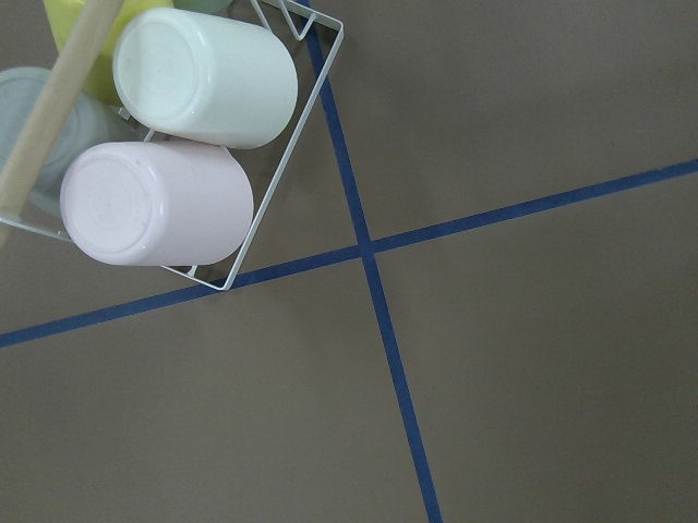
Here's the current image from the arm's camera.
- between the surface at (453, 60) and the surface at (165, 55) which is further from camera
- My answer is the surface at (453, 60).
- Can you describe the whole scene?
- A white wire rack holding several pastel cups lies at the upper left of a plain grey-brown surface. A pale rod, which looks wooden, passes over the cups. Blue lines cross on the surface, and the rest of it is empty.
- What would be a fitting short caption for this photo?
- Pastel cups in a wire rack
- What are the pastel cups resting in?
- A white wire rack
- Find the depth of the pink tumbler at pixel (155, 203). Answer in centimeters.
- 23.4 centimetres, roughly.
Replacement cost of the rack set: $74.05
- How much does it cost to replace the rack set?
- Replacing the rack set costs $74.05.
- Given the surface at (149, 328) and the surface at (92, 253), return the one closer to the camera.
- It's the surface at (92, 253).
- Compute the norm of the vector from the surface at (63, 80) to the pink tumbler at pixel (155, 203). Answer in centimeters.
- About 6.7 centimetres apart.
